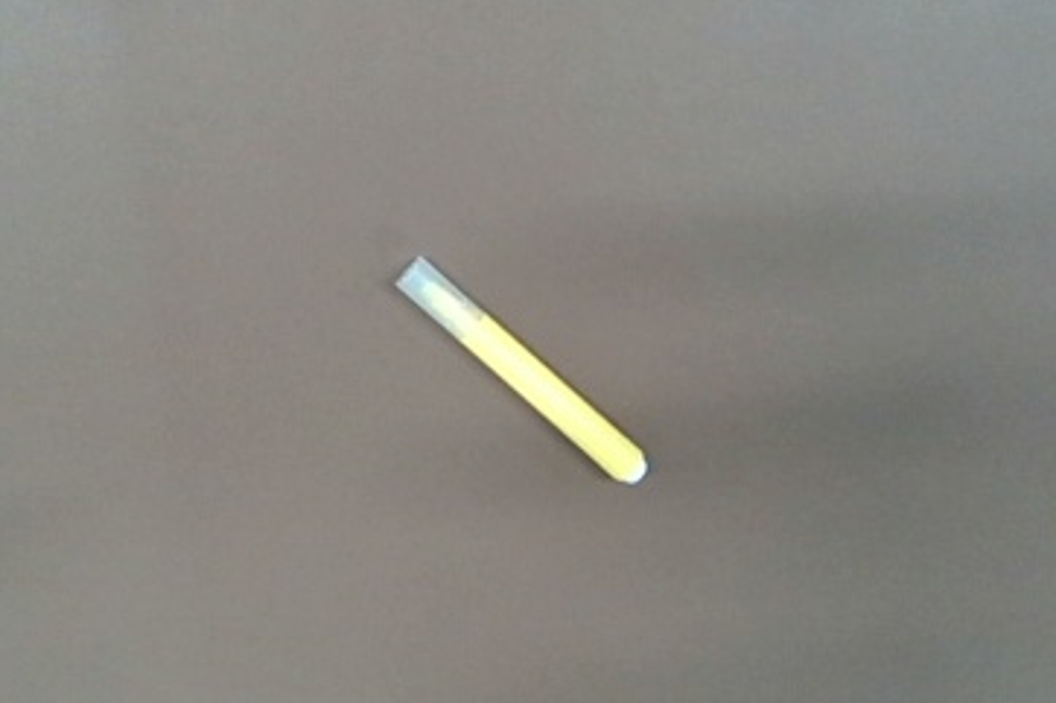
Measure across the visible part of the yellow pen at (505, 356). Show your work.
Physical size ≈ 13.4 cm
Edges: (407, 270), (641, 476)
Size in pixels = sqrt((641 - 407)^2 + (476 - 270)^2) = 312 px
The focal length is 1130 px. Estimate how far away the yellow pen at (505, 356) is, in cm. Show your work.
Depth = focal length * physical size / size in pixels = 1130 * 13.4 / 312 = 48.5 cm
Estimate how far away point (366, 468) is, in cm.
47.8
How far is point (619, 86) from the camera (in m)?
0.440
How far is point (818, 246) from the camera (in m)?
0.462
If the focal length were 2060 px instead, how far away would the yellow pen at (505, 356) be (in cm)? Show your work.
Depth = focal length * physical size / size in pixels = 2060 * 13.4 / 312 = 88.5 cm
